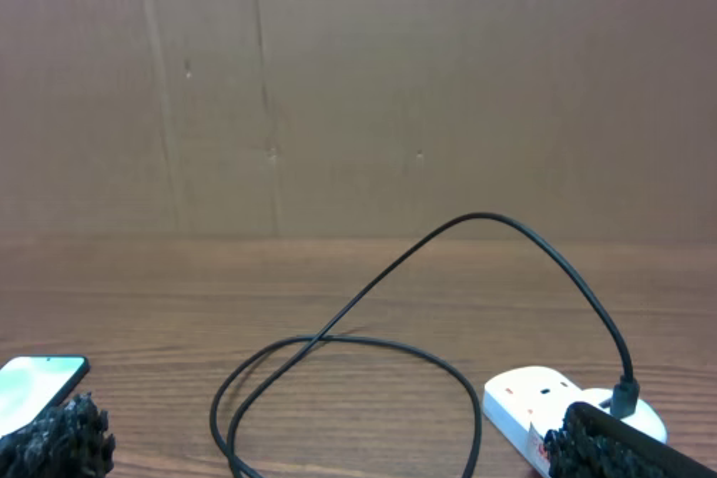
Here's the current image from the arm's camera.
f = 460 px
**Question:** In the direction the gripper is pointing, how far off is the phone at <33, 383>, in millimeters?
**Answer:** 230

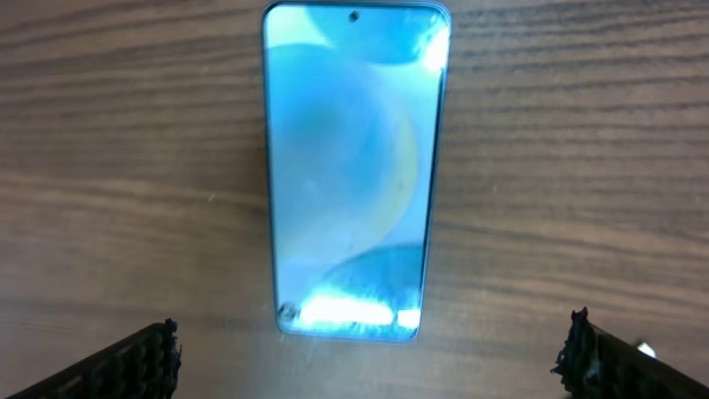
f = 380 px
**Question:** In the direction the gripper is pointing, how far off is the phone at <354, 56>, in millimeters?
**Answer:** 95

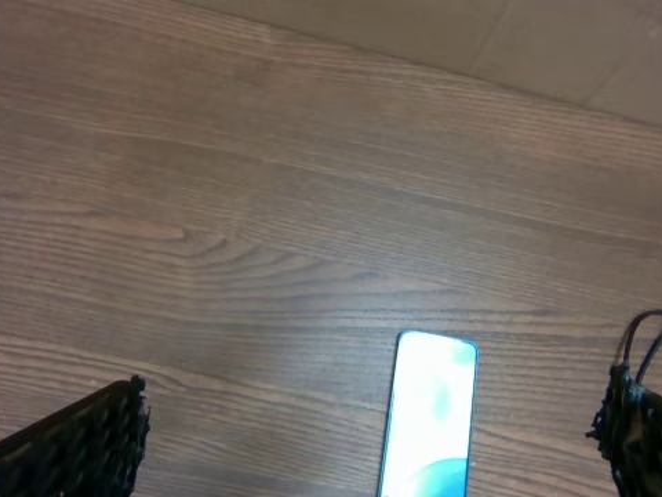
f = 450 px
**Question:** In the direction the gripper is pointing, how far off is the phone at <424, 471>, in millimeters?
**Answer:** 190

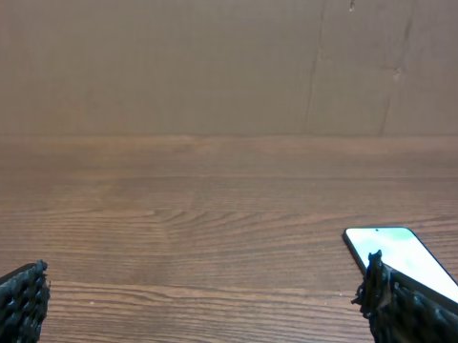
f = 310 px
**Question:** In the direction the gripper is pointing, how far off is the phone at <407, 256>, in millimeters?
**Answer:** 174

